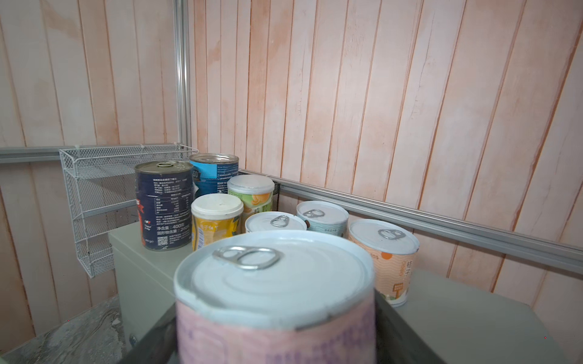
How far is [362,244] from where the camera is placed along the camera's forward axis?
8.75 inches

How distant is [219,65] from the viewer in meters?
0.669

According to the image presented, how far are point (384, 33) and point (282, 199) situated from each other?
44.6 centimetres

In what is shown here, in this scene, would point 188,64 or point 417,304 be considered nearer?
point 417,304

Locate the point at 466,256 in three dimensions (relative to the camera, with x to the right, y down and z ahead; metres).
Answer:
(0.371, 0.144, 0.397)

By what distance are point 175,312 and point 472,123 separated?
50.9 cm

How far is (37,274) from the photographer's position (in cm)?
53.7

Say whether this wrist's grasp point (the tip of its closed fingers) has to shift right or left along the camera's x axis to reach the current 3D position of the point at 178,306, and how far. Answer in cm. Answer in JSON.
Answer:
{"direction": "left", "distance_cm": 2.9}

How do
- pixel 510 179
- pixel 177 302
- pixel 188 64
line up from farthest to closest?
pixel 188 64
pixel 510 179
pixel 177 302

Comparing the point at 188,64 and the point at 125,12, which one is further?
the point at 188,64

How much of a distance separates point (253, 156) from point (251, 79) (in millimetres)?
219

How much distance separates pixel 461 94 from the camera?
0.371 m

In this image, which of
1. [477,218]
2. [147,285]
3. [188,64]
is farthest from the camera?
[188,64]

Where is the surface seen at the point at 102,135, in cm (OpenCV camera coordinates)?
(-51.0, -11.8, 59.5)

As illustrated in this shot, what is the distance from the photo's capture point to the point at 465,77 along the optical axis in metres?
0.365

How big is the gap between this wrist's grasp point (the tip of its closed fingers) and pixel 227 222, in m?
0.162

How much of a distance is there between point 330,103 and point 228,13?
1.392 feet

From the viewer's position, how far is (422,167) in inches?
16.49

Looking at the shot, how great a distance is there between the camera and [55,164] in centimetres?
52.5

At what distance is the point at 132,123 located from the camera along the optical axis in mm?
650

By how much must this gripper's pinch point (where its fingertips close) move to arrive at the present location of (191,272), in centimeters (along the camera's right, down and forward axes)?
(-3.1, -1.8, -1.9)

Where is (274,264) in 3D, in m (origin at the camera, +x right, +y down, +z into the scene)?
(-0.001, 0.031, 0.078)

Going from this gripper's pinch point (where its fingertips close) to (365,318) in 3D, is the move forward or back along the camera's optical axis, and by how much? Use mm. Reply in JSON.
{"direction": "back", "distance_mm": 37}

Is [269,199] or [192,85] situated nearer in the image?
[269,199]

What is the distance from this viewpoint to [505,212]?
1.182 ft

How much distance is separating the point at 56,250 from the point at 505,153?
104.7 cm

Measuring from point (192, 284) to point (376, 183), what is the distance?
0.480 meters
